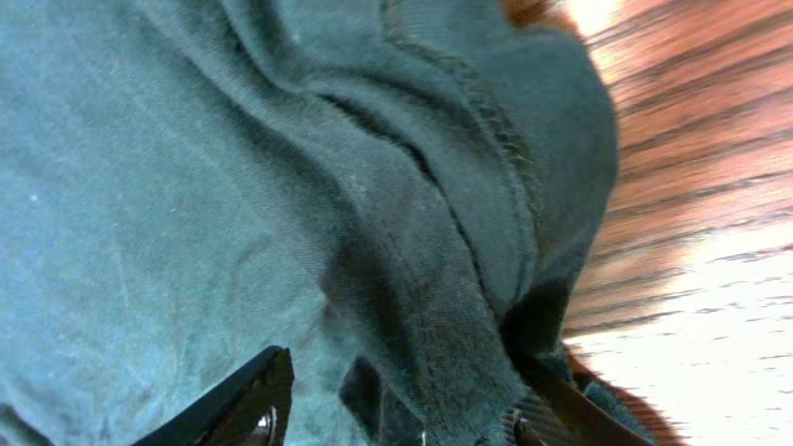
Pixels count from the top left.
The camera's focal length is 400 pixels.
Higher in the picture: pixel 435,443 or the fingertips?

The fingertips.

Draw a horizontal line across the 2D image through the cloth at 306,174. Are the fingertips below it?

Yes.

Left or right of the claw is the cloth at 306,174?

Left.

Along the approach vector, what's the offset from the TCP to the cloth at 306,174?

1.6 cm.

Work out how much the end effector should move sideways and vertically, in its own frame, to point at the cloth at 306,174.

Left 2.0 cm / up 4.3 cm.

